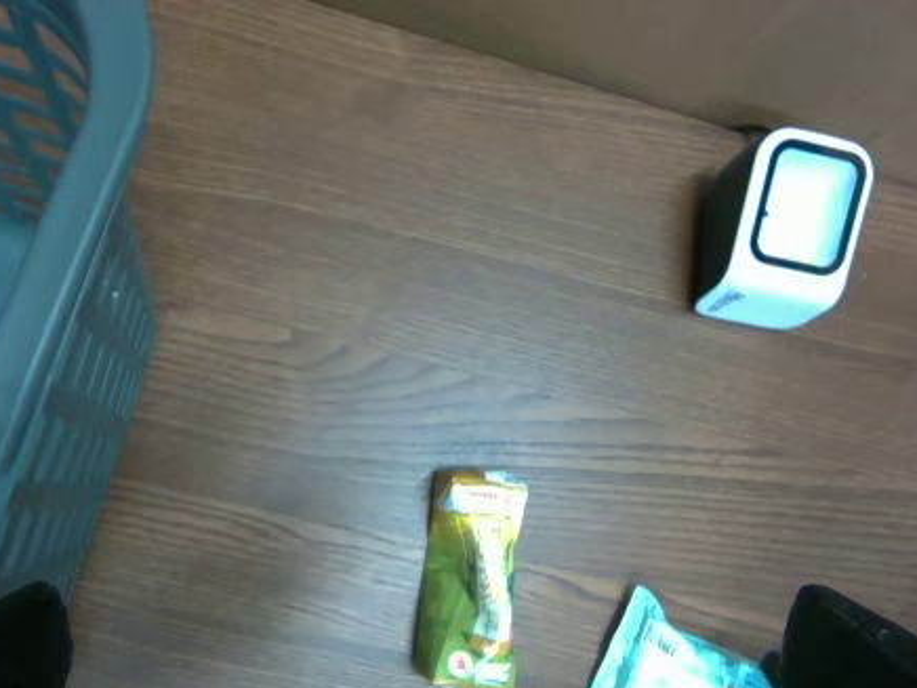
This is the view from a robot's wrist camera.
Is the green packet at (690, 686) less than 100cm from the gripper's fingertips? Yes.
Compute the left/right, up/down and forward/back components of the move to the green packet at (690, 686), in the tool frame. Right by 18.2cm, down by 30.8cm, forward by 24.5cm.
